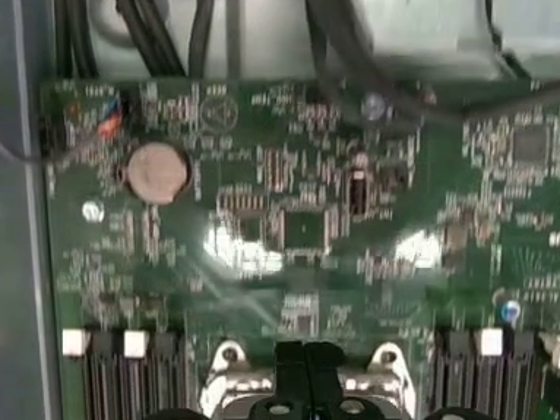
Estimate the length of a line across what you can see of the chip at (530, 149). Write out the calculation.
Actual size ≈ 1.2 cm
Opposite edges: (530, 126), (530, 163)
Size in pixels = 163 − 126 = 37 px
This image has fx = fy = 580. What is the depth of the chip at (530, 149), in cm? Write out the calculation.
Depth = focal length × actual size / size in pixels = 580 × 1.2 / 37 = 18.8 cm
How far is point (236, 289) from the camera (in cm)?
20.1
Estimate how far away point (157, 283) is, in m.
0.202
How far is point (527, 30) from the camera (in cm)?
10.5
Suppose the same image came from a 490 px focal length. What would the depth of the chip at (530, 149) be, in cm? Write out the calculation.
Depth = focal length × actual size / size in pixels = 490 × 1.2 / 37 = 15.9 cm
